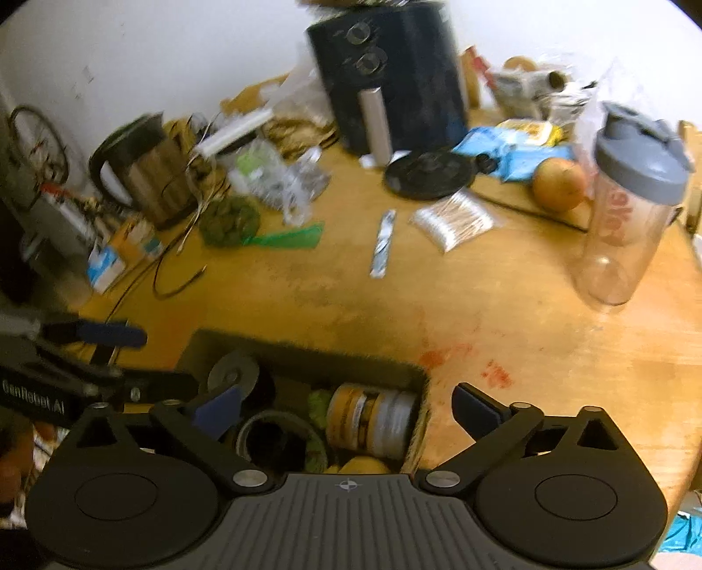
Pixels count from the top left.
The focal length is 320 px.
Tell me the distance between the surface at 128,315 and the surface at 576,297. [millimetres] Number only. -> 682
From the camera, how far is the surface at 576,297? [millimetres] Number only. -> 289
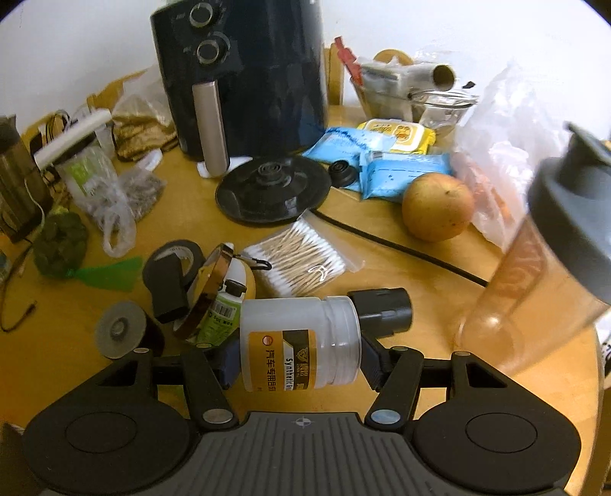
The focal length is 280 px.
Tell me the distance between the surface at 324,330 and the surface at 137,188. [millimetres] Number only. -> 397
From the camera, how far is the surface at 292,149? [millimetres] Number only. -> 406
